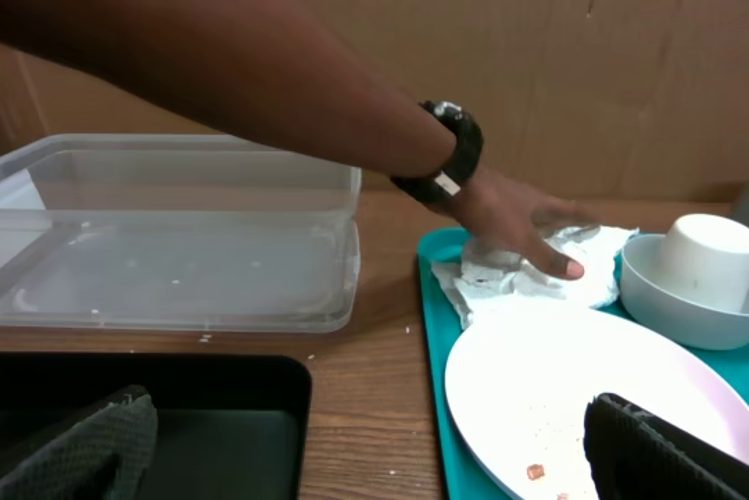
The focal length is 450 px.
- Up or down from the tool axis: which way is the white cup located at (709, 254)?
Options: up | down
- down
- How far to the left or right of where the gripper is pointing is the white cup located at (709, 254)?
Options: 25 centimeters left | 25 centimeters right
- 25 centimeters right
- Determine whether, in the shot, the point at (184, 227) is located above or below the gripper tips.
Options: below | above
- above
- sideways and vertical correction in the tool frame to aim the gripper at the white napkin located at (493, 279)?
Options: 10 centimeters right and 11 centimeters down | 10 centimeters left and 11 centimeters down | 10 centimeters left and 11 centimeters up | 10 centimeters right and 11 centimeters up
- 10 centimeters right and 11 centimeters down
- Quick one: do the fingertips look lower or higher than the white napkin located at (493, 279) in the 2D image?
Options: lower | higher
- lower
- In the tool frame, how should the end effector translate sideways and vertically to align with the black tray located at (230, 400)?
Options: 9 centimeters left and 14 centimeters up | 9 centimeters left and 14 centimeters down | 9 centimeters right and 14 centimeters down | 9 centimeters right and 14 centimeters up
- 9 centimeters left and 14 centimeters down
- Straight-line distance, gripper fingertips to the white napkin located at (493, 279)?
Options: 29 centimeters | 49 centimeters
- 29 centimeters
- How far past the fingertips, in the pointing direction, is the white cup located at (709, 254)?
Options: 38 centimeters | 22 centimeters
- 22 centimeters
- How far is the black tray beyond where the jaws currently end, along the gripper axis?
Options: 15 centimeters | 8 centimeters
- 15 centimeters
